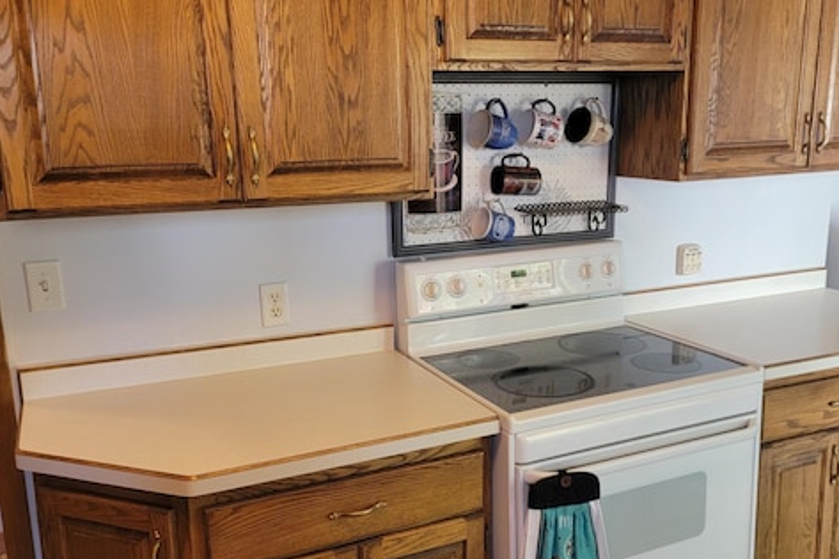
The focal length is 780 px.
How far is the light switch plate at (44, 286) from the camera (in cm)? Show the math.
Opposite edges: (44, 260), (44, 311)
Actual span ~ 12.1 cm
Span in pixels = 311 - 260 = 51 px
Depth = focal length * actual span / span in pixels = 780 * 12.1 / 51 = 185.1 cm
